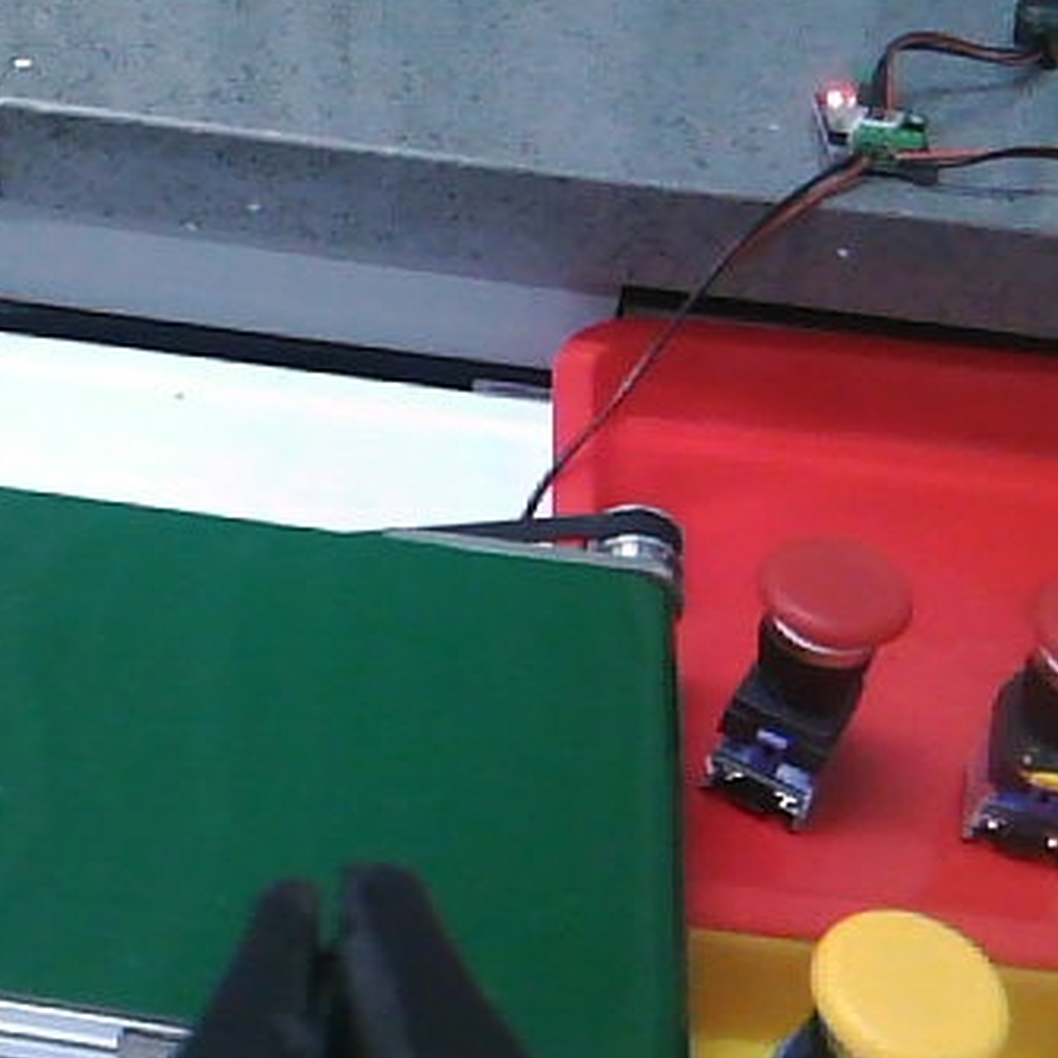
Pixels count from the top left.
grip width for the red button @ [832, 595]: 3.6 centimetres
